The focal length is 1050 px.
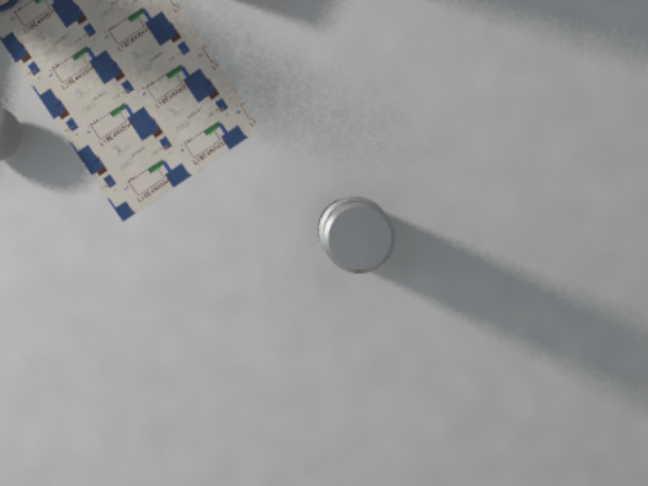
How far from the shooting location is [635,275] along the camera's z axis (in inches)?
51.80

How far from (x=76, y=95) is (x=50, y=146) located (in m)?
0.072

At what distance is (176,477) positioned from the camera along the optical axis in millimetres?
1320

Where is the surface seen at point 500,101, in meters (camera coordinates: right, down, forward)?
(0.217, -0.175, 1.307)

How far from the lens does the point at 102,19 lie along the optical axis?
130.0cm

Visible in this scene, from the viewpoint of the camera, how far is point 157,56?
1302 millimetres

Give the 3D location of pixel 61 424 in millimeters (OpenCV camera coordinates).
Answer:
(-333, 230, 1317)

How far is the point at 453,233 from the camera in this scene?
1.312 metres

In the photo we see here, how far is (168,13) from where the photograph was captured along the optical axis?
1.301m

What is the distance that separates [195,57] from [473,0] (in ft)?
1.146

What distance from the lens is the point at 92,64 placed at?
1.302 meters

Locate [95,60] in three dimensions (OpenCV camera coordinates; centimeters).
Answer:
(-28.5, -22.8, 130.2)

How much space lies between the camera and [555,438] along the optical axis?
4.336 ft

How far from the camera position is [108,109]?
1304 mm
